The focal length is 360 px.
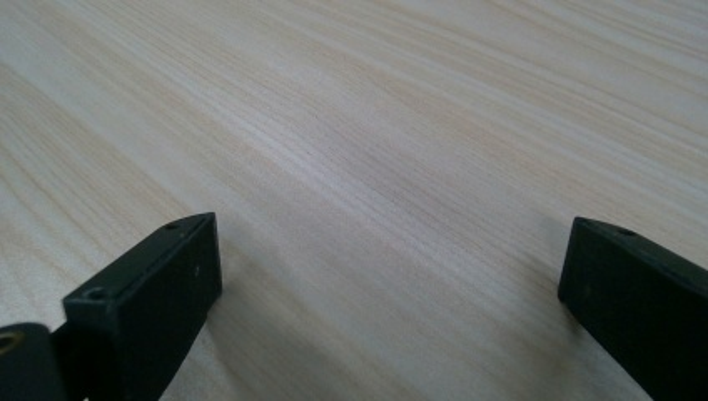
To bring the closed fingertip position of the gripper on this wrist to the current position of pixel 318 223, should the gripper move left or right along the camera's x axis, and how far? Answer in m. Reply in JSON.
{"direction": "left", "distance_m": 0.019}

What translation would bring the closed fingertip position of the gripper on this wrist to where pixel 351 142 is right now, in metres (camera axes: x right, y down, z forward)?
(-0.009, -0.025, 0.008)

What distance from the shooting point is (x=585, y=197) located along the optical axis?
11.0 cm

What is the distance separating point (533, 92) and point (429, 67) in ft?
0.126

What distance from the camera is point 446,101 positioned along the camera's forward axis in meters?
0.128

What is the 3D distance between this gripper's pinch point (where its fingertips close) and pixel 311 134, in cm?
3.8

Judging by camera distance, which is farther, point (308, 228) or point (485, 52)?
point (485, 52)

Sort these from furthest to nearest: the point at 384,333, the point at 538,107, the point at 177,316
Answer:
the point at 538,107 > the point at 384,333 > the point at 177,316

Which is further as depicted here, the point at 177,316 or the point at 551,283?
the point at 551,283

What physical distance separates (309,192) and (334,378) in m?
0.052

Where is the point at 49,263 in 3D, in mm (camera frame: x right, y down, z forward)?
(-85, 18, 101)

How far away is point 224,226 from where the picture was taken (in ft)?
0.348

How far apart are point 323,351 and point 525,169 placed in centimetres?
8.2

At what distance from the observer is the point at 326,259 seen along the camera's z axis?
3.99 inches

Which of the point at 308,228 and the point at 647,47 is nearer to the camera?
the point at 308,228

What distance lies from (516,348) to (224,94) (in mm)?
121

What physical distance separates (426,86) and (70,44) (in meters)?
0.140

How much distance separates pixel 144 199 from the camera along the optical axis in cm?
11.0

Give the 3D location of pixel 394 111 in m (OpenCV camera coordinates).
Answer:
(0.014, -0.031, 0.126)

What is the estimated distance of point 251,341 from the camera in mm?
92

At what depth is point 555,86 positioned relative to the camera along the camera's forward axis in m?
0.132

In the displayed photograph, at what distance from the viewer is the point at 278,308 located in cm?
9.5

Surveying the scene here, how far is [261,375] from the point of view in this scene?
8.8 cm

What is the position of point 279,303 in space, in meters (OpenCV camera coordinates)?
(-0.019, 0.027, 0.096)

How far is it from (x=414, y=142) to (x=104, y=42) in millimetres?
129

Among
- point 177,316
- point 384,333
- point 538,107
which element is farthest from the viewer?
point 538,107

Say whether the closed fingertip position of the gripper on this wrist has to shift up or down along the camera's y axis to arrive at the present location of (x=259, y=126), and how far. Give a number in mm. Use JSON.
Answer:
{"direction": "up", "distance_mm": 32}
